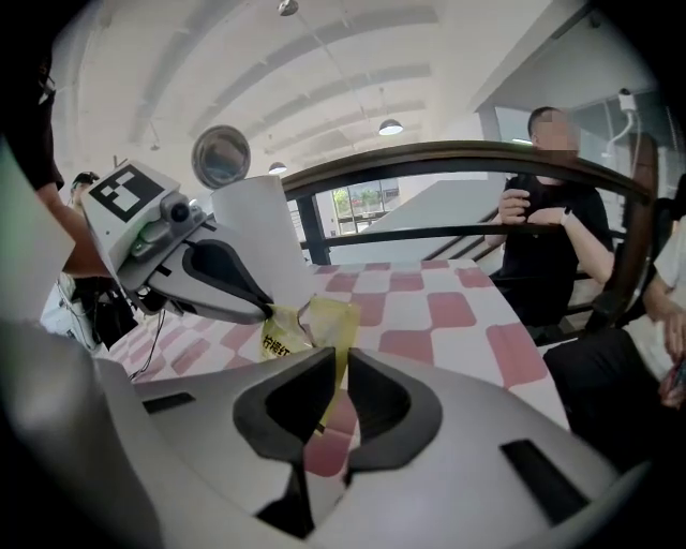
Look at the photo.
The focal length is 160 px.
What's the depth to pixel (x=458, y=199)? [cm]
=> 150.9cm
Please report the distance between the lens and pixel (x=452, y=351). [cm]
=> 15.4cm
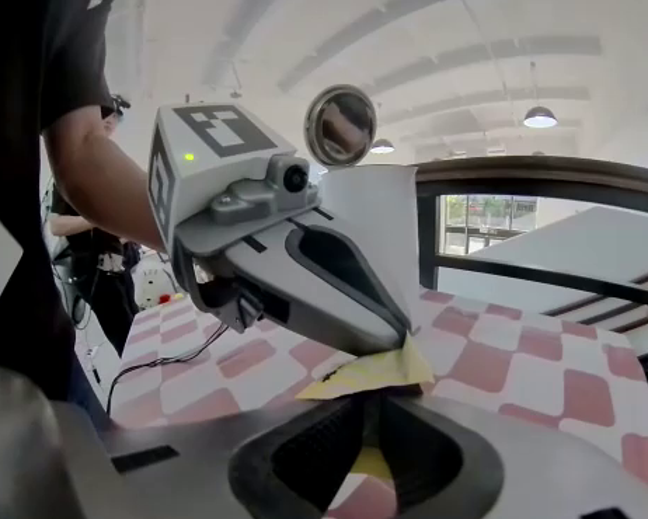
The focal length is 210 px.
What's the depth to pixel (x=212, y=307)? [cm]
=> 12.9cm
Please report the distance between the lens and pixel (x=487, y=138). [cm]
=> 404.9cm
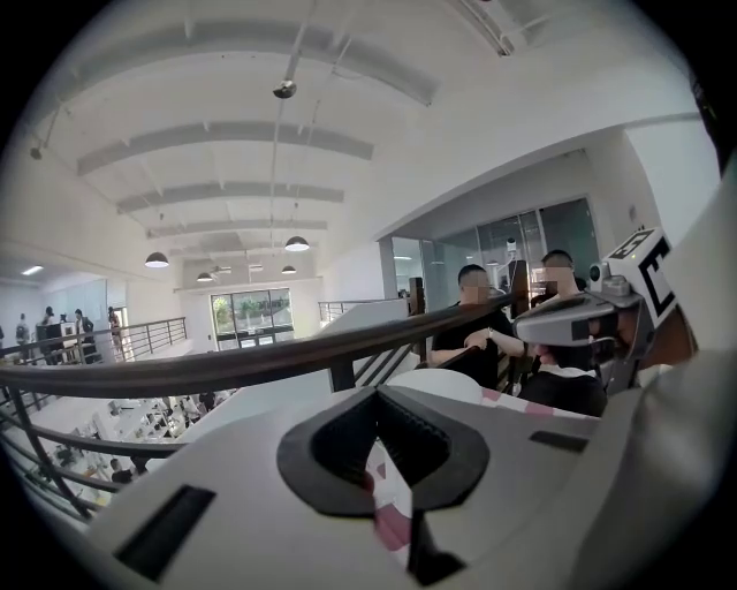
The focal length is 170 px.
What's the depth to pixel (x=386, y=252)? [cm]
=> 351.0cm
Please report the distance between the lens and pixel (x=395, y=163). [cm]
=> 233.7cm
